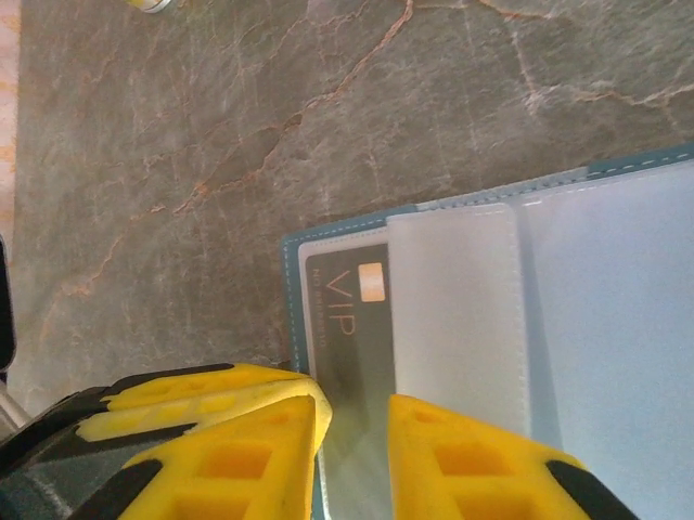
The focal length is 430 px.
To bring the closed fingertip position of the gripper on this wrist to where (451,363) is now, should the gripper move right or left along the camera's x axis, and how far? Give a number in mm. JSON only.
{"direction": "right", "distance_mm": 25}

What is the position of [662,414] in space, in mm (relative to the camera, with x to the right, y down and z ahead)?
(62, 32, 84)

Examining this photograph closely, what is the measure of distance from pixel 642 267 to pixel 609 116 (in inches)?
1.39

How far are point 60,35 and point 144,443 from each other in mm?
369

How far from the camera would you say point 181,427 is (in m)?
0.102

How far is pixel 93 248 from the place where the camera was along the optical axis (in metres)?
0.281

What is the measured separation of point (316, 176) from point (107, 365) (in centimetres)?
20.4

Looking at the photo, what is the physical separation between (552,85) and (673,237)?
45 mm

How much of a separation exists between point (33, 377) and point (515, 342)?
16.38 inches

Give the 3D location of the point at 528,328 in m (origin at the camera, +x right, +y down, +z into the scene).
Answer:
(0.040, 0.016, 0.095)

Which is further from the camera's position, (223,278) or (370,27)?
(223,278)

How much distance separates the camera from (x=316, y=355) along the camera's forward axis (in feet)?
0.457

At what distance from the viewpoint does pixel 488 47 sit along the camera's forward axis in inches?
4.44

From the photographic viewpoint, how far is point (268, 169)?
0.169m

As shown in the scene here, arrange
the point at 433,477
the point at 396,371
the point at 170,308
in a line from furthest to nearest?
the point at 170,308
the point at 396,371
the point at 433,477

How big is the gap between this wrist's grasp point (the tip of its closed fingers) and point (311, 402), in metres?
0.012

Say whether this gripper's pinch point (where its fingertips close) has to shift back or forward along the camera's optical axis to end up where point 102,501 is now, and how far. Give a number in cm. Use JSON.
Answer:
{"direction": "back", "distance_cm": 3.8}

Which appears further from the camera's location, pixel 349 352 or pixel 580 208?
pixel 349 352

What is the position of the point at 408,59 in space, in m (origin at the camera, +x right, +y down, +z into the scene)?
(0.017, -0.060, 0.129)

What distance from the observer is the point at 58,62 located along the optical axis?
0.334 metres

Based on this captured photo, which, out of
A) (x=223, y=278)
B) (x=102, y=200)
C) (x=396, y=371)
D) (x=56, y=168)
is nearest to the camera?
(x=396, y=371)

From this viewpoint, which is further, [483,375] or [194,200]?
[194,200]

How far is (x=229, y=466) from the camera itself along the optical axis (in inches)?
2.84

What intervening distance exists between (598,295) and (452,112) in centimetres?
6.2

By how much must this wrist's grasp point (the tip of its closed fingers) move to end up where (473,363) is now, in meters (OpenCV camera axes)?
(0.029, -0.009, 0.009)

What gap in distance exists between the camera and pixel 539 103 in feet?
0.343

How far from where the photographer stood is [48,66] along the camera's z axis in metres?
0.348
